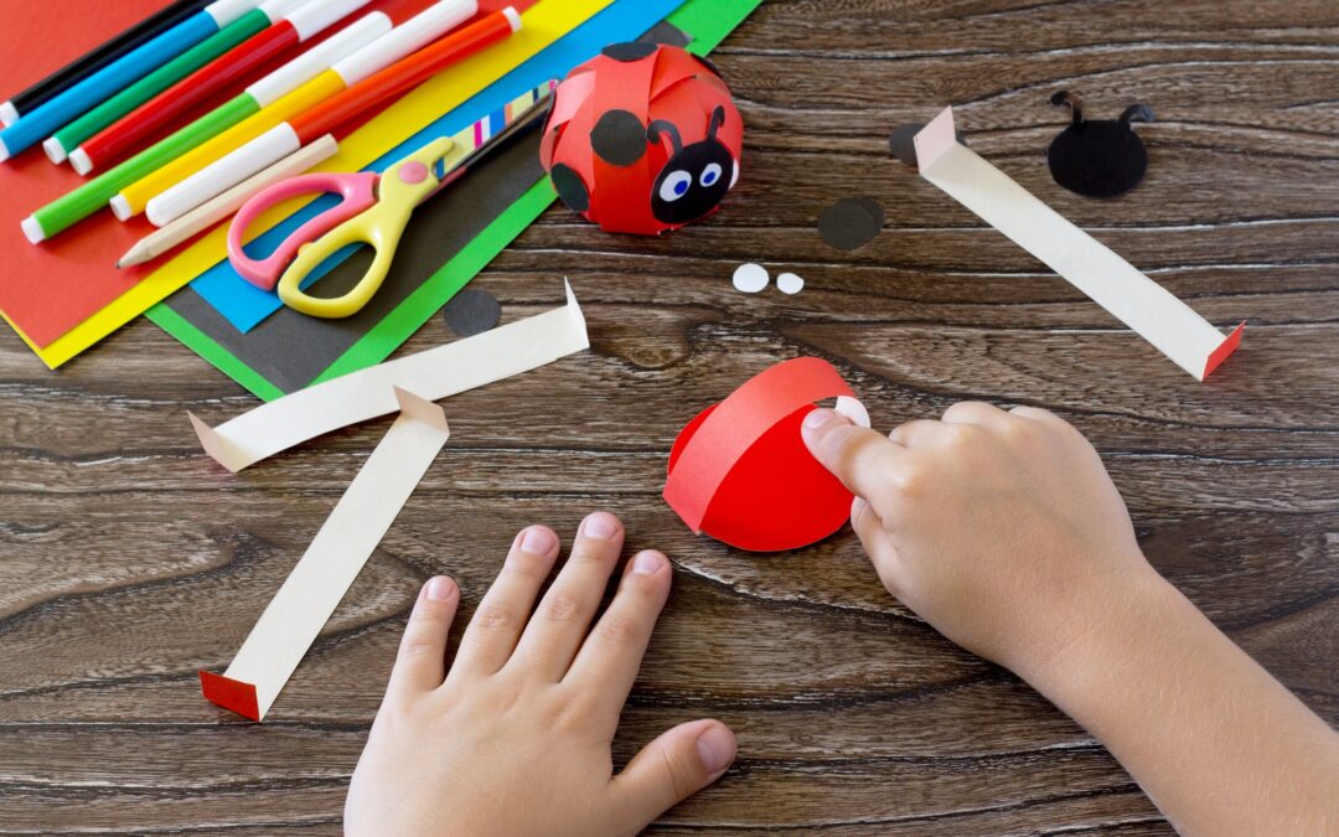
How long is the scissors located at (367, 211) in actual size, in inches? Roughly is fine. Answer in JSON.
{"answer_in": 5}
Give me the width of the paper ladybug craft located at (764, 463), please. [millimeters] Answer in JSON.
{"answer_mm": 62}
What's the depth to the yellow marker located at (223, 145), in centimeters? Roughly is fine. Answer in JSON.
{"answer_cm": 57}
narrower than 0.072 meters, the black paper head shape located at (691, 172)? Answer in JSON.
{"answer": true}
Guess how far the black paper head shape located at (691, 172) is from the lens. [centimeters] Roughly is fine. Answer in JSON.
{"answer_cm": 54}
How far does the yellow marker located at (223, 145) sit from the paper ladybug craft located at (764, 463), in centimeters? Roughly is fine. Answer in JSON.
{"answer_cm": 22}
